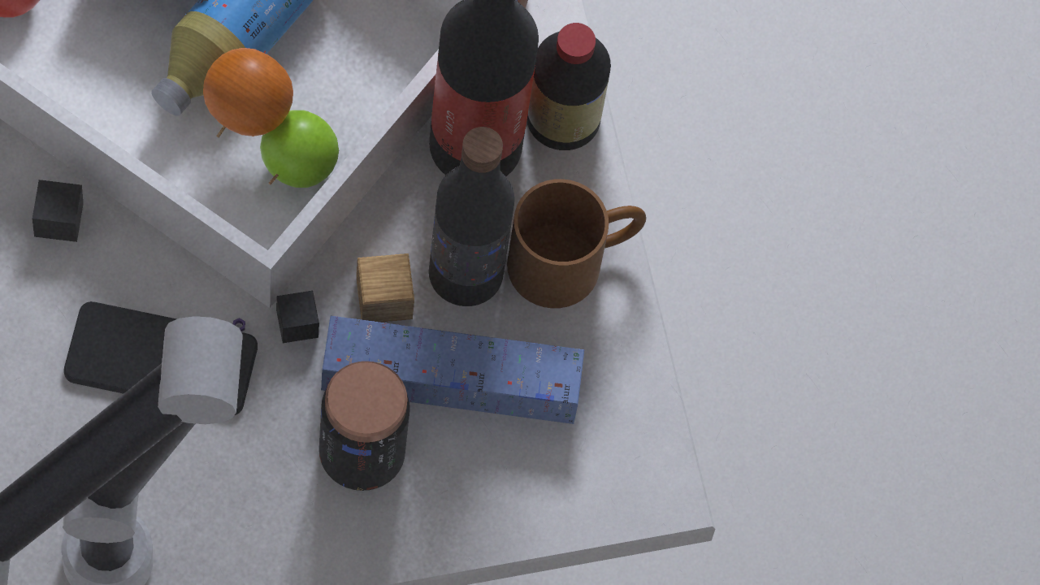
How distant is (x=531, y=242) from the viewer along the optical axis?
3.11 meters

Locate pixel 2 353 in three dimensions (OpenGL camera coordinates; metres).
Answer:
(-0.407, -0.048, -3.048)

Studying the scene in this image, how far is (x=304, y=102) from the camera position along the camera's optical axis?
315.2 cm

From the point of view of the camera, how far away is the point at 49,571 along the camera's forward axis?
297.7cm

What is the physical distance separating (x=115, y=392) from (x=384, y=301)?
223 millimetres

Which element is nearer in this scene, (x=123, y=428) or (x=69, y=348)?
(x=123, y=428)

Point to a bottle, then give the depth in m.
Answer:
(217, 38), 3.093 m

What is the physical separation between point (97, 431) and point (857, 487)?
1.39m

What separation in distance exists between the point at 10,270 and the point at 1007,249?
1.30 m

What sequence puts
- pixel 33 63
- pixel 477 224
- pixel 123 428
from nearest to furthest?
pixel 123 428 < pixel 477 224 < pixel 33 63

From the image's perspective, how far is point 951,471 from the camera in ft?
12.80

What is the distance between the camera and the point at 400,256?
306.0 cm

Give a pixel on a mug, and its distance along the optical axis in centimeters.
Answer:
(563, 241), 311.5 centimeters

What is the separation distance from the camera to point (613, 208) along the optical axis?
3056mm

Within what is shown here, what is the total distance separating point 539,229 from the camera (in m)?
3.12

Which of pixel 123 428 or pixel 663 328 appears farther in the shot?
pixel 663 328

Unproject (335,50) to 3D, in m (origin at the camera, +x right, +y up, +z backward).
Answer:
(-0.151, 0.198, -3.173)

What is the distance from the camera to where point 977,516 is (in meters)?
3.88

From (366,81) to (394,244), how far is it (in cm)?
14.7
